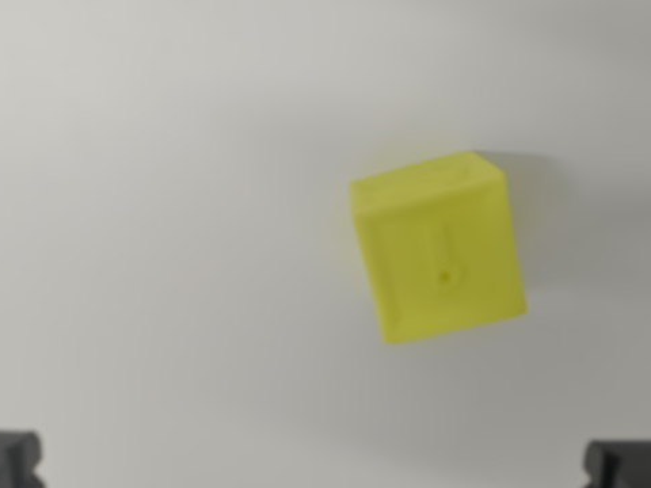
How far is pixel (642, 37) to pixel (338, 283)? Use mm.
about 157 millimeters
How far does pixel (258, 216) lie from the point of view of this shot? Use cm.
about 29.6 centimeters
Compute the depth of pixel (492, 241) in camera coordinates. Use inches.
about 9.8 inches
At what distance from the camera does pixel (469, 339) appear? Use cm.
about 31.0 centimeters
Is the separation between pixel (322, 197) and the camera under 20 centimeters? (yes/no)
no
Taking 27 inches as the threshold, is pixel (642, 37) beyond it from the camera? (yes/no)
no
